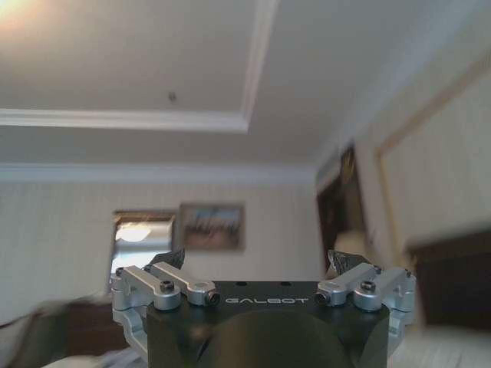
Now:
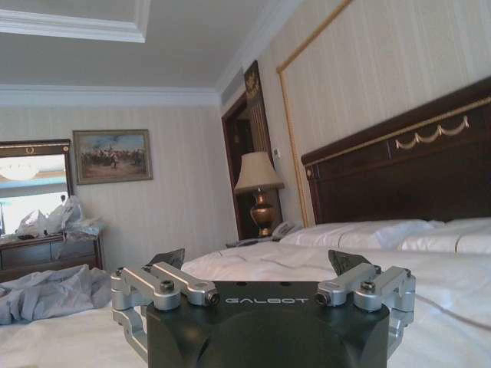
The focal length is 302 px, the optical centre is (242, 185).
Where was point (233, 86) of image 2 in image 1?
[328, 166]
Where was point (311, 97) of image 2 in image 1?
[413, 182]
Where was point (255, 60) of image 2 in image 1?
[352, 141]
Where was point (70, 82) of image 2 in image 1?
[183, 162]
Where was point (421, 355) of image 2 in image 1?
out of view
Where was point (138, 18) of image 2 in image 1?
[244, 109]
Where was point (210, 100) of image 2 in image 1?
[305, 179]
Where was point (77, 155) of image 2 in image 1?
[181, 224]
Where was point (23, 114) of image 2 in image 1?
[144, 188]
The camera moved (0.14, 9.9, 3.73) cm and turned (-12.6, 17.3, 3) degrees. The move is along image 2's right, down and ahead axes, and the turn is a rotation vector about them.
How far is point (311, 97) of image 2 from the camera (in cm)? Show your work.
In image 1: (413, 182)
Lens distortion: small
Without the rotation = (413, 182) rotated by (12.6, -17.3, -3) degrees = (308, 112)
Disparity in y = 112 − 97 = 15 px
Pixels from centre = 112 − 185 = -73 px
Depth = (focal length × move down − pixels from centre × move ahead) ÷ disparity = (302 × 9.9 − (-73) × 3.73) ÷ 15 = (2989.8 − (-272.29)) ÷ 15 = 3262.09 ÷ 15 = 217.5 cm
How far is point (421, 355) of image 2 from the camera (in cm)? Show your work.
In image 1: out of view, so can't triangulate
Depth ≈ 34.9 cm
